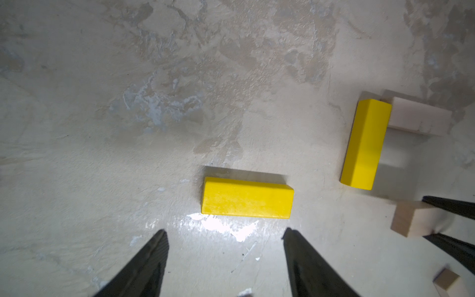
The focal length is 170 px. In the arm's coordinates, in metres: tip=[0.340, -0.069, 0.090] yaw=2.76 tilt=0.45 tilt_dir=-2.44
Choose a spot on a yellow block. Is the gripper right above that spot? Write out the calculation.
Yellow block: at (247, 198)
Spot straight below the gripper: (217, 197)
Error right in the picture ≈ 0.028 m
Error up in the picture ≈ -0.003 m
Picture right, in the arm's axes = (cos(yaw), sin(yaw)) = (cos(2.76), sin(2.76)) = (-0.928, 0.372)
Picture up, in the arm's axes = (-sin(yaw), cos(yaw)) = (-0.372, -0.928)
Move = error right · picture right + error up · picture up = 0.028 · (-0.928, 0.372) + (-0.003) · (-0.372, -0.928) = (-0.025, 0.013) m
Goal = tip + move = (0.340, -0.069) + (-0.025, 0.013) = (0.315, -0.056) m
Distance to move = √((-0.025)² + 0.013²) = 0.028 m
Lined up (within 0.02 m)? 0.028 ≥ 0.02, so no
